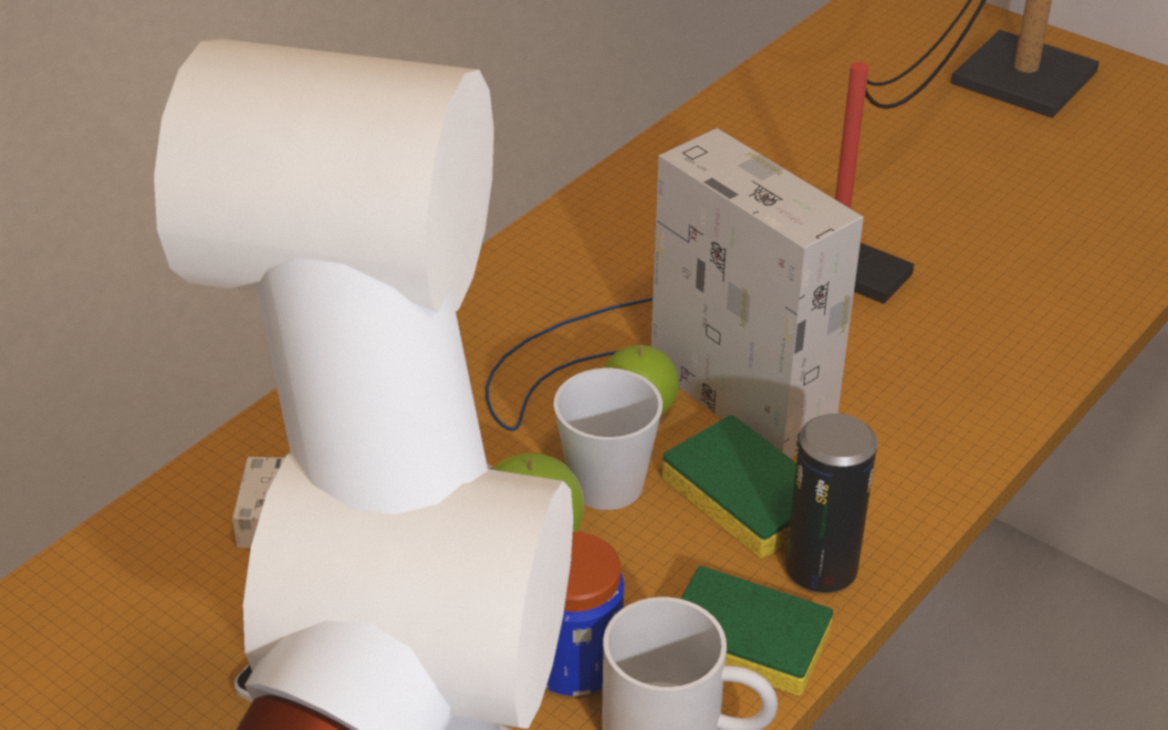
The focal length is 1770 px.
What's the depth to the sponge @ column 736, row 482, in metres? Number only.
1.33
So how far away from us is the spot at column 813, row 559 in this picture, in metres? Number only.
1.26
Tell me the distance from the viewpoint to the cup @ column 608, row 414. Use metres. Number only.
1.36
Depth comparison between the can @ column 829, row 502 and the spot at column 973, row 702: which is farther?
spot at column 973, row 702
Which is the more faraway one, the spot at column 801, row 480 or the spot at column 22, row 404?
spot at column 22, row 404
Would you say the spot at column 899, row 561 sits under 3 m away from the camera? (yes/no)
Yes
